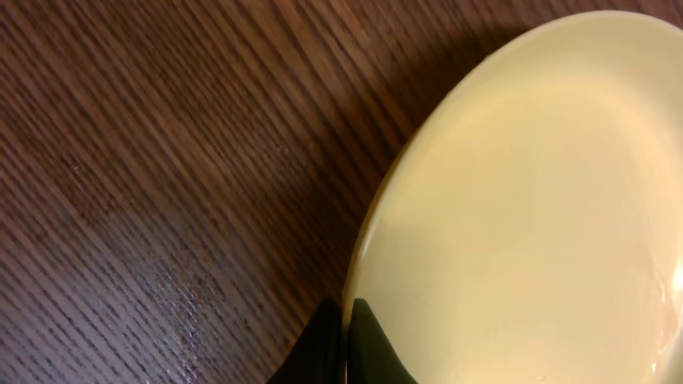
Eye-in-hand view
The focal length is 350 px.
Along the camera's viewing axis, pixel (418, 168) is 3.9 in out.
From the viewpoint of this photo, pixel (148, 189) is 4.5 in away.
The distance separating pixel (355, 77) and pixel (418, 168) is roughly 1.8 in.
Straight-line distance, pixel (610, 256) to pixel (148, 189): 6.6 in.
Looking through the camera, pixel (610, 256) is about 5.1 in away.
